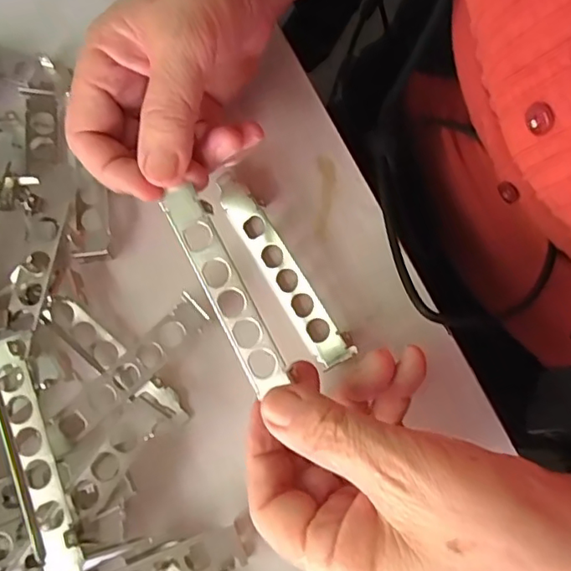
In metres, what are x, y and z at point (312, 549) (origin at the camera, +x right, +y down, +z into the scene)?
(0.010, 0.099, 0.211)

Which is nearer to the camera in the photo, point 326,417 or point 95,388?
point 326,417

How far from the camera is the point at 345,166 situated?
31.5 centimetres

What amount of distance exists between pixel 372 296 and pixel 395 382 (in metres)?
0.065

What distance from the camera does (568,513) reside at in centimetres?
19.1

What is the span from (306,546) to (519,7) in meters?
0.223

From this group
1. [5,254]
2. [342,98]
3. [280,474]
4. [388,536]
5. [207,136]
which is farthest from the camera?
[342,98]

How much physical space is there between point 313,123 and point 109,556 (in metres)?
0.246

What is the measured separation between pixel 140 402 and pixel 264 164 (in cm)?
14.5

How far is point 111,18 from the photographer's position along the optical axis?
0.253 meters

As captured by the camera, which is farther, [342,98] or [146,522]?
[342,98]

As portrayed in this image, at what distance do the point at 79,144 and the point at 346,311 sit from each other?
6.16 inches

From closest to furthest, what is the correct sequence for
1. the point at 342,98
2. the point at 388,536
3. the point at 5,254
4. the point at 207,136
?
1. the point at 388,536
2. the point at 207,136
3. the point at 5,254
4. the point at 342,98

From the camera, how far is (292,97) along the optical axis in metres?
0.317

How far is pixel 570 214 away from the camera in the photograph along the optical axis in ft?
0.787

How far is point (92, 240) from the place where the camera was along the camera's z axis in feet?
0.975

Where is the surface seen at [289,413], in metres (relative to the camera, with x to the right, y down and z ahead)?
(0.002, 0.051, 0.226)

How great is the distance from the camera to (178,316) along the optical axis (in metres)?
0.289

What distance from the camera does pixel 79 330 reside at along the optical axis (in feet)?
0.960

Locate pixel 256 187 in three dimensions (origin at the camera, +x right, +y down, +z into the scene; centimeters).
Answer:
(-1.6, -5.6, 31.2)

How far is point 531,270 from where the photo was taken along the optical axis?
1.147ft

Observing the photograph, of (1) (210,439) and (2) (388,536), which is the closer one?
(2) (388,536)

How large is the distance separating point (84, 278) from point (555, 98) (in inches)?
9.54
